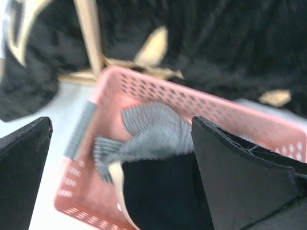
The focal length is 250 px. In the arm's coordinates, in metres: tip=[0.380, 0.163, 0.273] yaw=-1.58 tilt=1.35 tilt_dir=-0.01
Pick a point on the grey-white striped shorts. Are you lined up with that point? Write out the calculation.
Grey-white striped shorts: at (159, 133)
Spot straight below the gripper: (124, 172)
Error right in the image ~ 0.049 m
Error up in the image ~ 0.050 m
Image right, in the arm's axes = (cos(yaw), sin(yaw)) = (cos(-1.58), sin(-1.58)) = (-0.009, -1.000)
Image up, in the arm's axes = (-sin(yaw), cos(yaw)) = (1.000, -0.009)
Move = error right * image right + error up * image up = 0.049 * (-0.009, -1.000) + 0.050 * (1.000, -0.009) = (0.050, -0.049) m
Goal = tip + move = (0.380, 0.163) + (0.050, -0.049) = (0.430, 0.114) m
Distance to move = sqrt(0.050**2 + (-0.049)**2) = 0.070 m
Lined up (within 0.02 m)? 0.070 >= 0.02, so no
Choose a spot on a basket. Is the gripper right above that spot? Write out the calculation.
Basket: at (225, 106)
Spot straight below the gripper: (124, 172)
Error right in the image ~ 0.140 m
Error up in the image ~ 0.083 m
Image right, in the arm's axes = (cos(yaw), sin(yaw)) = (cos(-1.58), sin(-1.58)) = (-0.009, -1.000)
Image up, in the arm's axes = (-sin(yaw), cos(yaw)) = (1.000, -0.009)
Move = error right * image right + error up * image up = 0.140 * (-0.009, -1.000) + 0.083 * (1.000, -0.009) = (0.082, -0.141) m
Goal = tip + move = (0.380, 0.163) + (0.082, -0.141) = (0.462, 0.022) m
Distance to move = sqrt(0.082**2 + (-0.141)**2) = 0.163 m
Lined up (within 0.02 m)? 0.163 >= 0.02, so no
